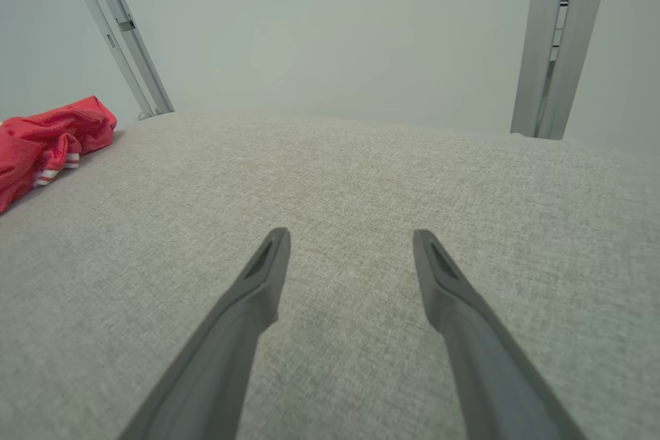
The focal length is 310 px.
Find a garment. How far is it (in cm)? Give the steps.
Position in the image: (20, 146)
Edge pixels: (9, 118), (32, 189)
Apparent size = sqrt((32 - 9)**2 + (189 - 118)**2) = 75 px
Physical size ~ 6.7 cm
Depth = focal length * physical size / apparent size = 310 * 6.7 / 75 = 27.7 cm
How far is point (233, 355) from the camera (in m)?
0.067
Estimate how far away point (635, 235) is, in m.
0.124
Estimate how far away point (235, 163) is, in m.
0.239
